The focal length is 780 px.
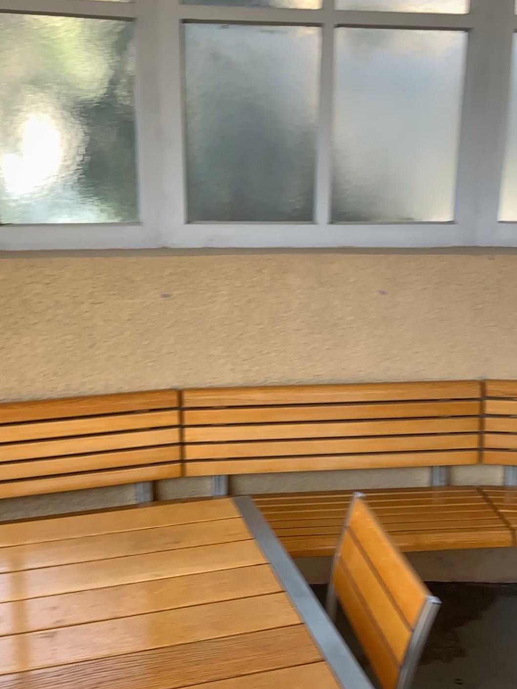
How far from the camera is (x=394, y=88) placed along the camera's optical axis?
272cm

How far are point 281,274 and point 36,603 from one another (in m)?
1.47

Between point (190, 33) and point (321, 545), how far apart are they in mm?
1712

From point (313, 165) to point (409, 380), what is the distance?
84cm

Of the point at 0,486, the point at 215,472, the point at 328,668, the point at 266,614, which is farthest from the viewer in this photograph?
the point at 215,472

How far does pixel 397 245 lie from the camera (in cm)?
270

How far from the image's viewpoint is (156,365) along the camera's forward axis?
2.67 m

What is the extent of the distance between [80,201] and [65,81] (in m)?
0.39

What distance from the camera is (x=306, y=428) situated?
2.72m

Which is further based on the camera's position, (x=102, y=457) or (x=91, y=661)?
(x=102, y=457)

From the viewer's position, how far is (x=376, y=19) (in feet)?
8.68

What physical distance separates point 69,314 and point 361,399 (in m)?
1.03

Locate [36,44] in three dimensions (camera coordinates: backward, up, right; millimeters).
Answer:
(-2500, 952, -705)

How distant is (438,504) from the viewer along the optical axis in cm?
259

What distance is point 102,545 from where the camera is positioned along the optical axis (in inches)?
68.9

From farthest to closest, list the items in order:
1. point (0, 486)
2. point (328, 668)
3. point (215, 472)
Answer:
point (215, 472)
point (0, 486)
point (328, 668)

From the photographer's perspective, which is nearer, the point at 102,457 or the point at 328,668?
the point at 328,668

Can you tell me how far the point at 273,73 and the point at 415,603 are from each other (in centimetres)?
187

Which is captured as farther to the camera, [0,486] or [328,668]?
[0,486]

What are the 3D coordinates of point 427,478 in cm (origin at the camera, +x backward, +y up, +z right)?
(-281, -49, 61)

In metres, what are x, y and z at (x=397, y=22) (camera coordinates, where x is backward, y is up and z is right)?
(-2.65, 1.09, 0.47)

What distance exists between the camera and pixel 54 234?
255 centimetres

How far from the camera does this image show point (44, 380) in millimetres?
2576
